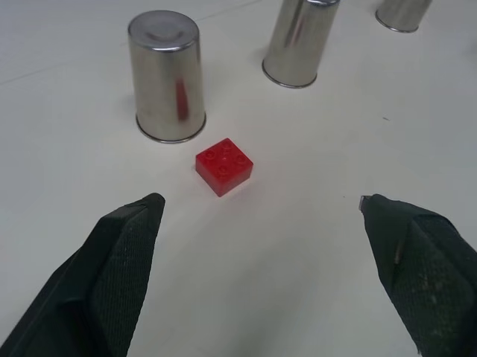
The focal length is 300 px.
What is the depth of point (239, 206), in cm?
22.3
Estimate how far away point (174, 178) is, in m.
0.231
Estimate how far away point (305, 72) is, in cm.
28.9
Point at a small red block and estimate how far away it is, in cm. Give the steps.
Location: (222, 165)
Opposite edges: (208, 148), (239, 184)
Size in the image = sqrt((239 - 208)**2 + (184 - 148)**2) = 48 px
Actual size ~ 3.6 cm
Distance = focal length * actual size / size in the image = 300 * 3.6 / 48 = 22.5 cm
